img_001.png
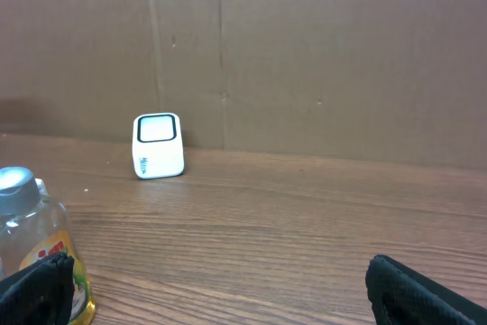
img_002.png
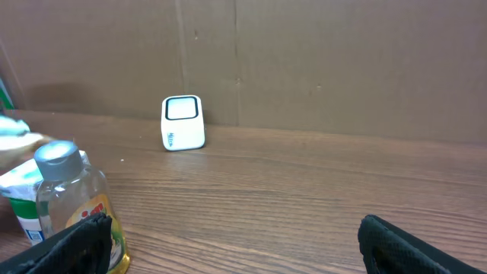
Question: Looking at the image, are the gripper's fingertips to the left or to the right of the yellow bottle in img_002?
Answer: right

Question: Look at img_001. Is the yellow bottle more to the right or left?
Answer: left

